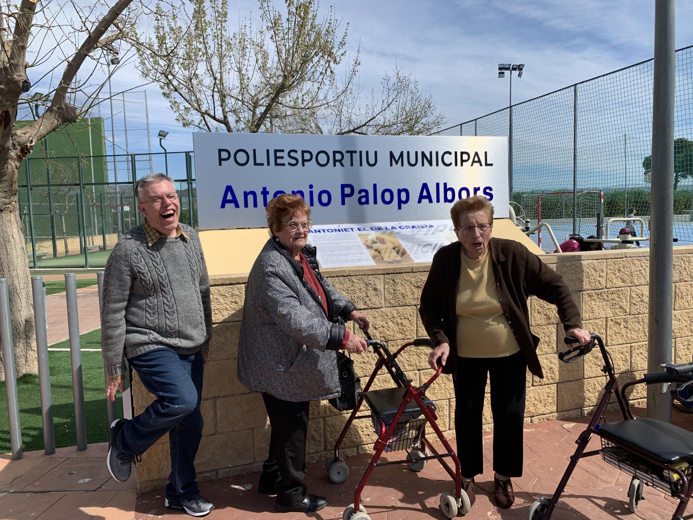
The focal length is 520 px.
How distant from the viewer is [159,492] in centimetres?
320

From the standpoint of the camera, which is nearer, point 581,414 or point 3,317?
point 3,317

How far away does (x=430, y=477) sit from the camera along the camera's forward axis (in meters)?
3.33

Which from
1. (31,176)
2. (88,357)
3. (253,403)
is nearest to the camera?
(253,403)

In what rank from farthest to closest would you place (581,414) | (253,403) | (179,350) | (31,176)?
(31,176)
(581,414)
(253,403)
(179,350)

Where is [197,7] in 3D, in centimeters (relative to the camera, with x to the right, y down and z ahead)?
(-268, -454, 944)

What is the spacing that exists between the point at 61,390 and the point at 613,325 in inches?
202

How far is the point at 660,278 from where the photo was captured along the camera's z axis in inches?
139

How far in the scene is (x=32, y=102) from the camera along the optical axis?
15.8 ft

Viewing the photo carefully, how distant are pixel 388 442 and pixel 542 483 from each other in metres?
1.13

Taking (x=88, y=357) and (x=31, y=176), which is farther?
(x=31, y=176)

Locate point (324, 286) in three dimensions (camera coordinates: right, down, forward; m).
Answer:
(-0.13, 0.15, 3.06)

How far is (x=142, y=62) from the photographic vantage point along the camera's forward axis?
9195 millimetres

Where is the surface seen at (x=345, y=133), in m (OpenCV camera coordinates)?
(-0.01, -2.99, 12.39)

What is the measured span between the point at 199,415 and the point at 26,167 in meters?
16.0

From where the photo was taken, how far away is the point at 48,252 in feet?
62.4

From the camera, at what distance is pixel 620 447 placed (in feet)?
8.09

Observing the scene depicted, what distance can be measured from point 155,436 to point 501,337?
190cm

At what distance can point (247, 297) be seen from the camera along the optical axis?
2881 mm

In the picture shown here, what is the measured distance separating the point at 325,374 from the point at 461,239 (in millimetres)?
1043

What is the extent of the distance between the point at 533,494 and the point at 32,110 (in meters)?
5.64

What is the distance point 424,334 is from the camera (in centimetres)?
378

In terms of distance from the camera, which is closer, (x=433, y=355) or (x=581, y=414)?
(x=433, y=355)
